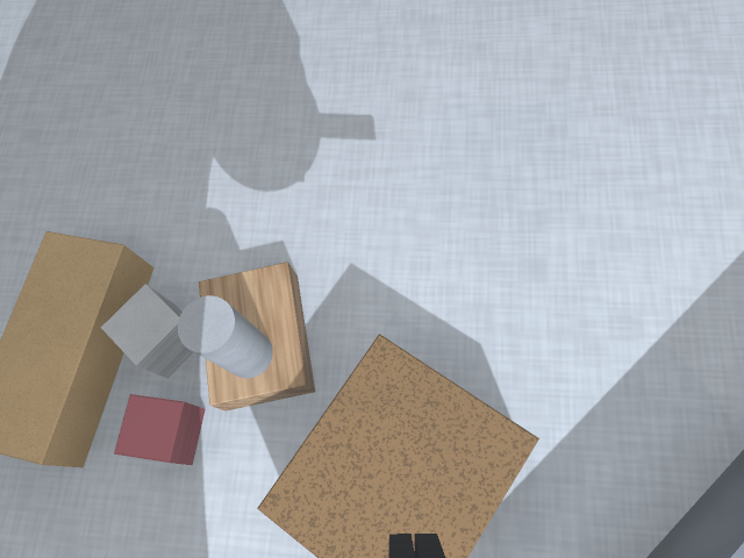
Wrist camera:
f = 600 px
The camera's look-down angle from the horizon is 69°.
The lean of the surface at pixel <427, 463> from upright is 90°.
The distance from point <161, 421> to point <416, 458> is 0.137 meters.
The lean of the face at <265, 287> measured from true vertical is 90°.
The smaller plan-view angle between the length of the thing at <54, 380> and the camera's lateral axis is 77°.
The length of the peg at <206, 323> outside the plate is 0.061 meters.
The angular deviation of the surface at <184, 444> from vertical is 0°.
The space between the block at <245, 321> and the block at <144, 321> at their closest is 0.006 meters.
